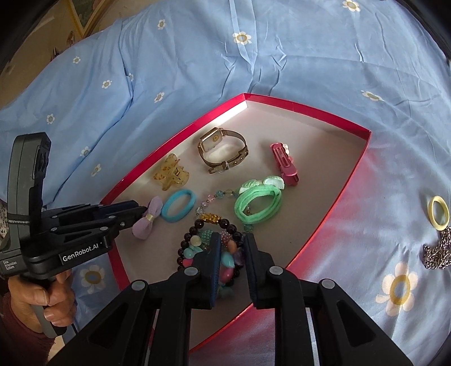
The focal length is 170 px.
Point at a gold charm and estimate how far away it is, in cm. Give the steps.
Location: (210, 221)
Edges: (198, 215), (219, 220)
Size in the image = sqrt((219 - 198)^2 + (220 - 215)^2) = 22 px
Physical size: about 1.9 cm
Distance from the camera = focal length * physical size / size in the image = 170 * 1.9 / 22 = 14.7 cm
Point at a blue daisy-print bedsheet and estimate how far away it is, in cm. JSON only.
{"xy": [197, 70], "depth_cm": 39.5}
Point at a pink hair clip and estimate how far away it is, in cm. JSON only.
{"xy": [283, 165], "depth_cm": 16.1}
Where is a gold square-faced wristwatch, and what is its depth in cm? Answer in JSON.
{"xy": [221, 153], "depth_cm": 21.4}
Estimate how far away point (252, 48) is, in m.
0.31
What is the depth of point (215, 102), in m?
0.35
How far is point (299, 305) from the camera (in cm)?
5.2
